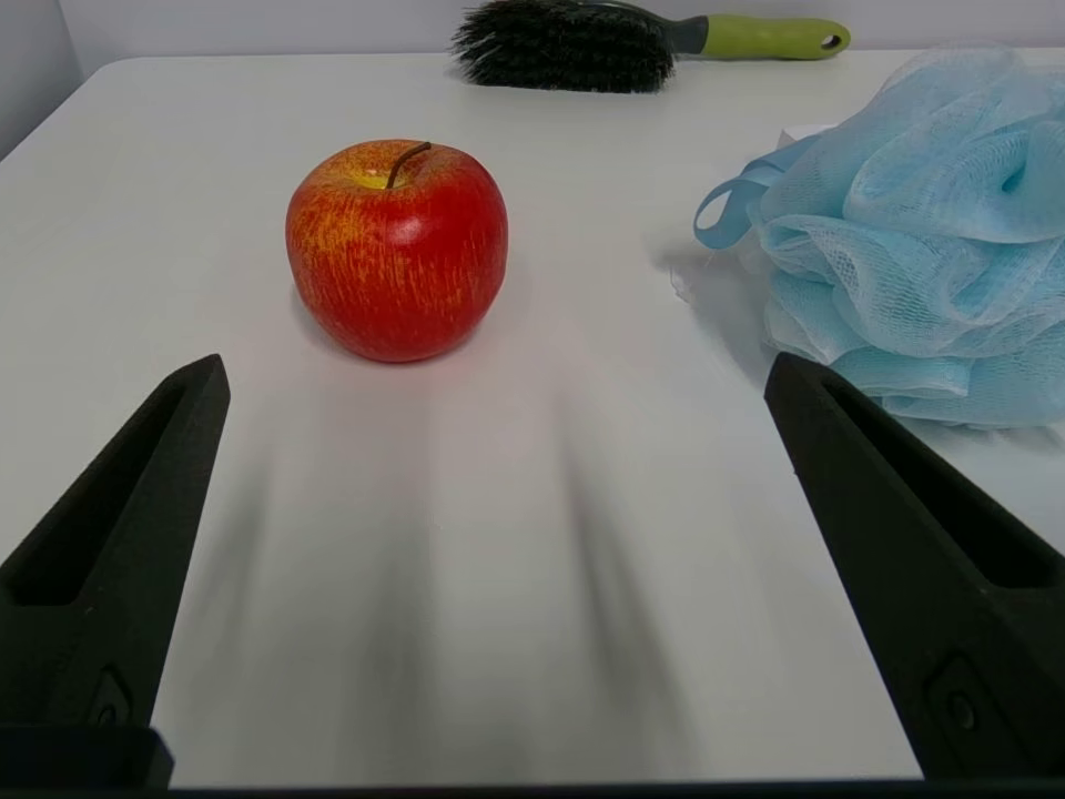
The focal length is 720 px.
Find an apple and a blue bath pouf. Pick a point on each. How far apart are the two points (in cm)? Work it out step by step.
Apple: pixel (397, 250), depth: about 23.5 cm
Blue bath pouf: pixel (942, 234), depth: about 20.1 cm
Offset across the image: about 15.7 cm
Depth offset = 23.5 - 20.1 = 3.4 cm
Distance = sqrt(offset across the image^2 + depth offset^2) = sqrt(15.7^2 + 3.4^2) = 16.1 cm
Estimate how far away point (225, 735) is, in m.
0.173
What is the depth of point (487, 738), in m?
0.172
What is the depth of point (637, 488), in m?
0.230
